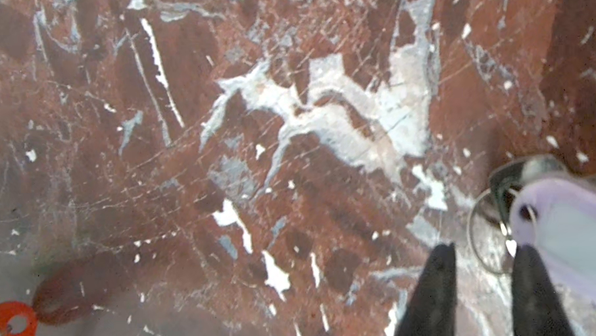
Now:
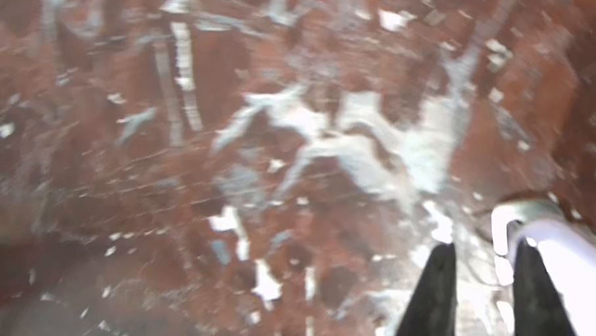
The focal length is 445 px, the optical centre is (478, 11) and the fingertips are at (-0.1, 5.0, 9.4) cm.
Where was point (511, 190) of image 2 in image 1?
[502, 139]
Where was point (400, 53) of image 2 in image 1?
[353, 3]
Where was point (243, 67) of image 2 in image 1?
[210, 52]
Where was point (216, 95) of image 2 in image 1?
[191, 87]
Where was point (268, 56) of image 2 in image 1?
[229, 36]
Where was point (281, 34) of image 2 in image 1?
[237, 9]
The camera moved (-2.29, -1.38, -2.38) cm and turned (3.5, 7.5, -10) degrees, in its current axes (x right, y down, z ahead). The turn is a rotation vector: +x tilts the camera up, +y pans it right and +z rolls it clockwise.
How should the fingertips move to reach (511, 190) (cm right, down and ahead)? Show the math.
In image 1: (502, 139)
Lens distortion: small
Corrected for the turn = (502, 139) rotated by (-3.5, -7.5, 10) degrees = (418, 167)
Shift in x = 418 - 511 = -93 px
Pixels from centre = 418 - 478 = -60 px
Depth = (focal length * move right - pixels from centre * move ahead) / shift = (445 * (-2.29) - (-60) * (-2.38)) / (-93) = (-1019.05 - 142.8) / (-93) = -1161.85 / (-93) = 12.5 cm
Right of the camera ~ 0.9 cm
Down from the camera ~ 4.7 cm
From the fingertips = (right, down, depth) - fingertips = (0.9, 4.7, 12.5) - (-0.1, 5.0, 9.4) = (1.0, -0.3, 3.1) cm
Would closing now pinch that exact spot? no
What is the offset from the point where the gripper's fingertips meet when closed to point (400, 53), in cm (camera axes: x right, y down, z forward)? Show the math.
In image 1: (353, 3)
Lens distortion: small
Corrected for the turn = (353, 3) rotated by (-3.5, -7.5, 10) degrees = (289, 3)
Shift in x = 289 - 400 = -111 px
Pixels from centre = 289 - 478 = -189 px
Depth = (focal length * move right - pixels from centre * move ahead) / shift = (445 * (-2.29) - (-189) * (-2.38)) / (-111) = (-1019.05 - 449.82) / (-111) = -1468.87 / (-111) = 13.2 cm
Right of the camera = (x - centre x) * depth / focal length = (400 - 478) * 13.2 / 445 = -2.3 cm
Down from the camera = (y - centre y) * depth / focal length = (53 - 11) * 13.2 / 445 = 1.2 cm
From the fingertips = (right, down, depth) - fingertips = (-2.3, 1.2, 13.2) - (-0.1, 5.0, 9.4) = (-2.2, -3.8, 3.8) cm
Would closing now pinch that exact spot? no
